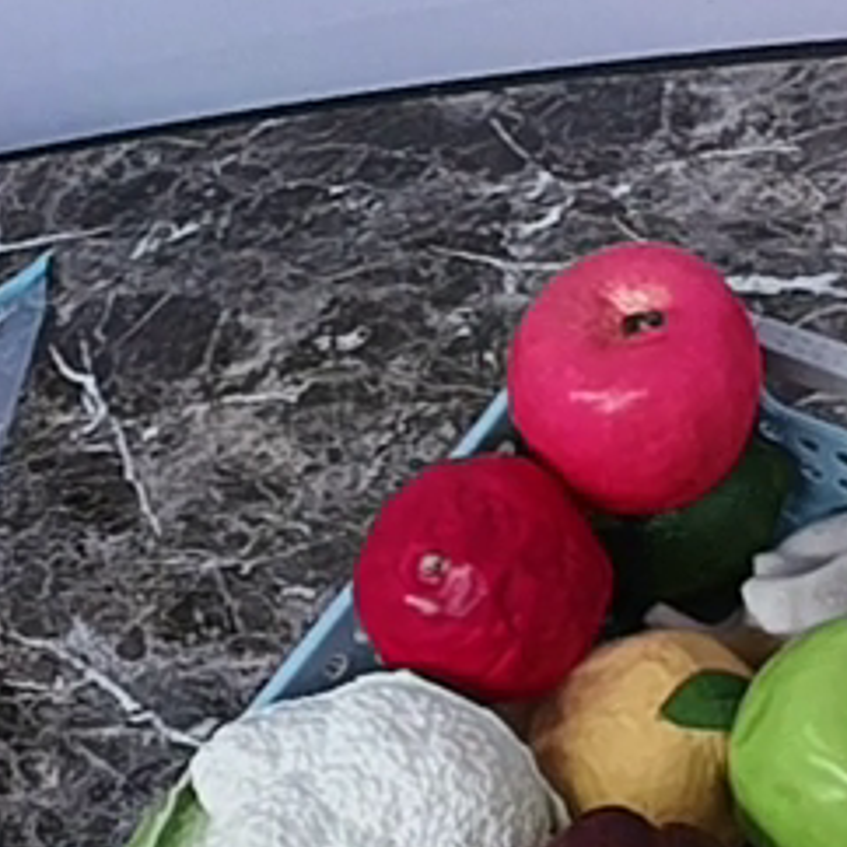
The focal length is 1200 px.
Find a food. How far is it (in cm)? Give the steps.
Position in the image: (631, 369)
Edges: (546, 286), (727, 466)
Apparent span = sqrt((727 - 546)**2 + (466 - 286)**2) = 255 px
Actual span ~ 7.4 cm
Distance = focal length * actual span / apparent span = 1200 * 7.4 / 255 = 34.8 cm
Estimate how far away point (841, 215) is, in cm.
48.4
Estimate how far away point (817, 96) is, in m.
0.531
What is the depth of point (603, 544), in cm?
37.1
